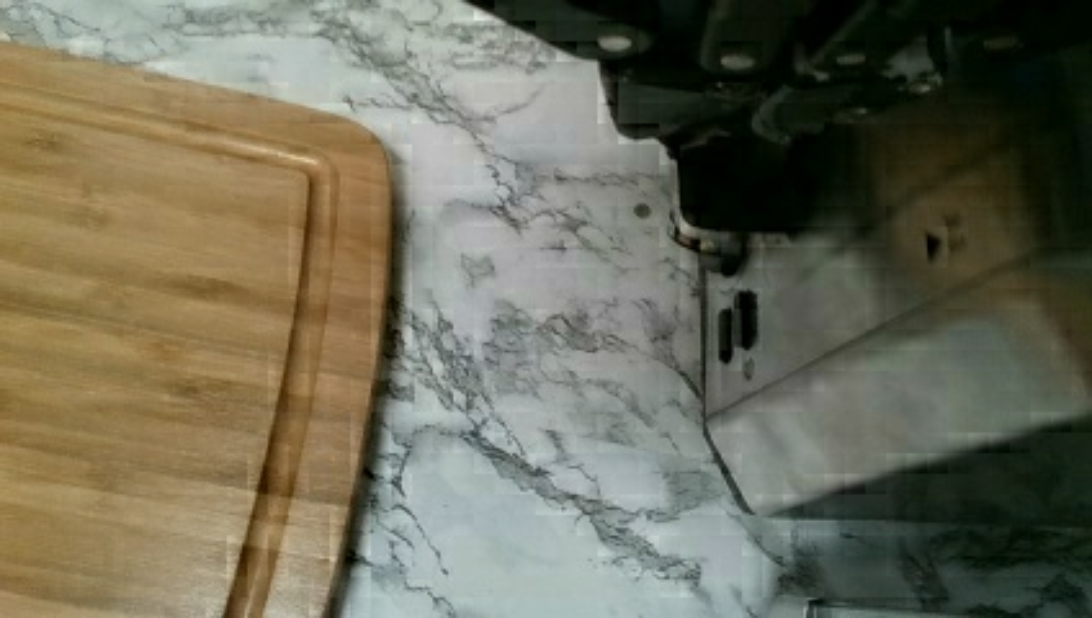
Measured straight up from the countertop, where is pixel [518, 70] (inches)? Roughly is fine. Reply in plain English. Its height is 0 in.
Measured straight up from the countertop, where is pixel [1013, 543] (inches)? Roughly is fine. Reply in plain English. Its height is 0 in.
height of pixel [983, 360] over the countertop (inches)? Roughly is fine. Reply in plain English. Its height is 6 in.
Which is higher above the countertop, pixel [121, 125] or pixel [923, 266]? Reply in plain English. Pixel [923, 266] is higher.
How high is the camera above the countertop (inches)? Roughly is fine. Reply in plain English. The camera is at 10 in.
